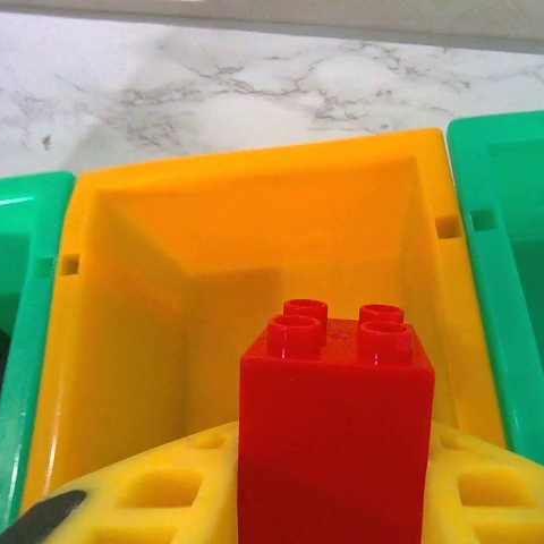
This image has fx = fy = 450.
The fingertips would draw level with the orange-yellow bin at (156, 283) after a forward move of nine centimetres.
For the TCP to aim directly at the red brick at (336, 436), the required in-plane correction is zero centimetres right and two centimetres up.
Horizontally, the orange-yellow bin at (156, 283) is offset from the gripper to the left.
